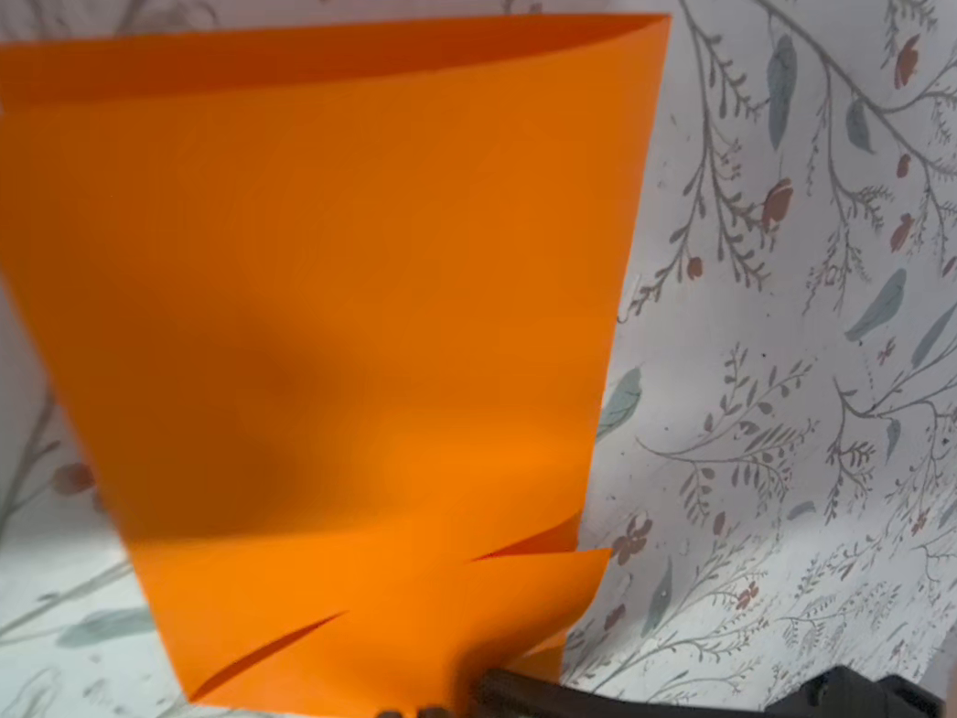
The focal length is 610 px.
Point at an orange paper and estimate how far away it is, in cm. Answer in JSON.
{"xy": [308, 231], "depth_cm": 8.7}
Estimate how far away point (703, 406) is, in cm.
17.5
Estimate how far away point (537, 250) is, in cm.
10.8
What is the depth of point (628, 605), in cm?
19.8
